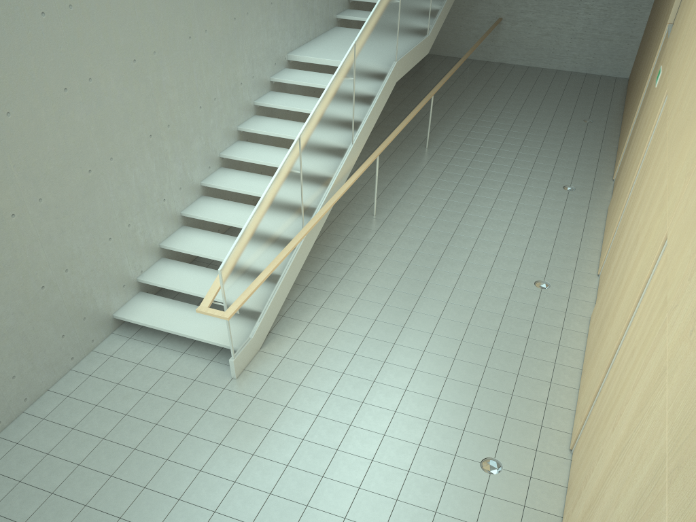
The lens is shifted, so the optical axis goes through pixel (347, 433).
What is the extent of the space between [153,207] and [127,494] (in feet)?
10.8

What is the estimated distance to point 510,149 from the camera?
387 inches

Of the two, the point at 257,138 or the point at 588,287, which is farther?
the point at 257,138

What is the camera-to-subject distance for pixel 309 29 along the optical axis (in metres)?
8.28

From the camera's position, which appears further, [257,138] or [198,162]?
[257,138]

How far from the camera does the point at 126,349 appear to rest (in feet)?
19.4

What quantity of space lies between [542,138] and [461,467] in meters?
8.04

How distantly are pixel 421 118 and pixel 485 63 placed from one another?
424cm

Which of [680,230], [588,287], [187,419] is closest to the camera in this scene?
[680,230]

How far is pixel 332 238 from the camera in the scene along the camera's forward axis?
298 inches

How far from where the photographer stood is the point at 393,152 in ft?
31.6

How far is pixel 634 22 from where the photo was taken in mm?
12191

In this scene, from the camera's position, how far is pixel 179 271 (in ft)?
20.8

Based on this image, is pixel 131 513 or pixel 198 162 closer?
pixel 131 513

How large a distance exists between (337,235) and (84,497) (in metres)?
4.78

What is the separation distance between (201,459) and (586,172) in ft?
26.1

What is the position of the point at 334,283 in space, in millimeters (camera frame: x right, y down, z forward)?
(-157, -1774, 6826)

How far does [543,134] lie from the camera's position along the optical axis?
34.0 ft

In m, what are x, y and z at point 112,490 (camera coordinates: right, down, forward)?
(-1.90, 0.46, 4.65)

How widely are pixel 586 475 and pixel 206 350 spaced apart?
384cm

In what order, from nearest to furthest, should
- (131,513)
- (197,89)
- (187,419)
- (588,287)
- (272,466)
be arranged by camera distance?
(131,513) < (272,466) < (187,419) < (197,89) < (588,287)

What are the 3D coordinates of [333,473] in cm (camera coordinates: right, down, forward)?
(-12, 33, 482)

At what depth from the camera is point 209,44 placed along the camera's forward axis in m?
6.29
